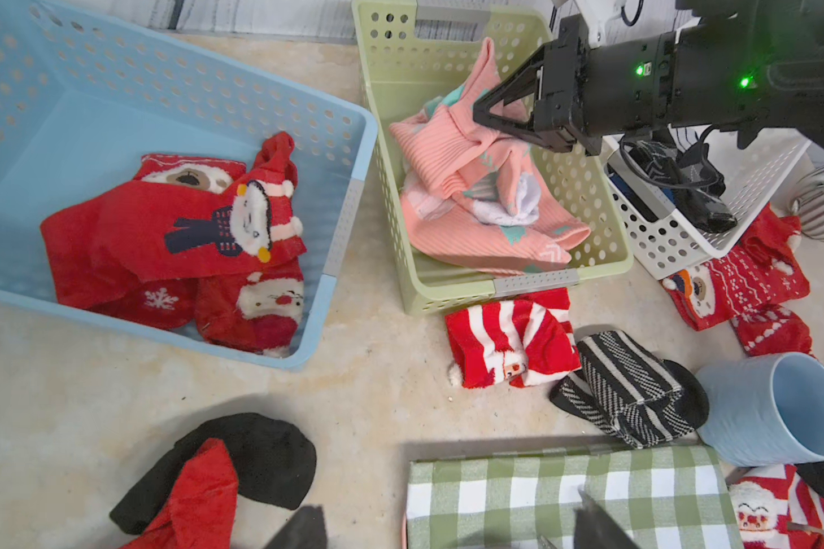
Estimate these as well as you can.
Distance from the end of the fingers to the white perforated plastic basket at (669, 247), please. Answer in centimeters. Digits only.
40.4

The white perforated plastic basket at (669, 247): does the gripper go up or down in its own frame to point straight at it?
down

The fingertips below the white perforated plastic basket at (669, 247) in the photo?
yes

